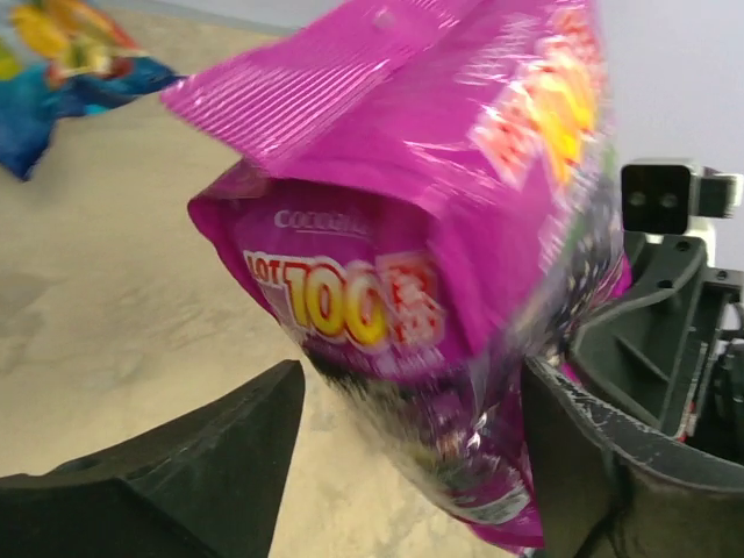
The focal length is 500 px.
L/R of the bag at <42, 63> w.r.t. gripper ... left
end effector to the bag at <42, 63> axial ... 26 centimetres
